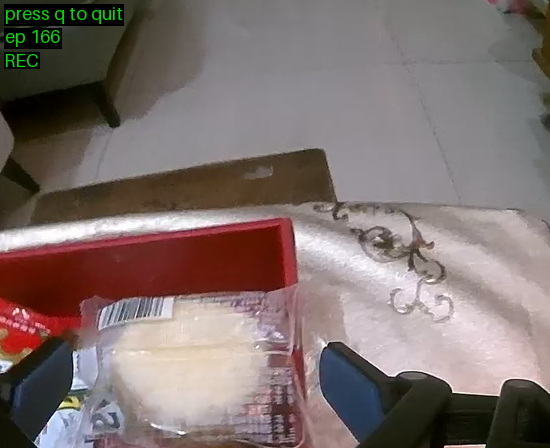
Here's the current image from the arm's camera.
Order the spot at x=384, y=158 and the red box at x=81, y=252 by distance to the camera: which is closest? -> the red box at x=81, y=252
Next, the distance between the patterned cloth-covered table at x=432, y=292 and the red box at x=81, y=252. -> ~0.205 m
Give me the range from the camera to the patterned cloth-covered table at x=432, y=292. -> ~0.286 m
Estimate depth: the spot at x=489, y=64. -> ~0.920 m
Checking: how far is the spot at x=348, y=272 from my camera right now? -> ~0.303 m
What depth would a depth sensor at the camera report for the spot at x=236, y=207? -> ~0.393 m
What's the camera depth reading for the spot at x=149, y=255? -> ~0.257 m
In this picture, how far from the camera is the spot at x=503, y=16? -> ~1.062 m
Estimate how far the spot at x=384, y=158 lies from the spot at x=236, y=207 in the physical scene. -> ~0.440 m
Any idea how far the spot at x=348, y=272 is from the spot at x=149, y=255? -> ~0.122 m
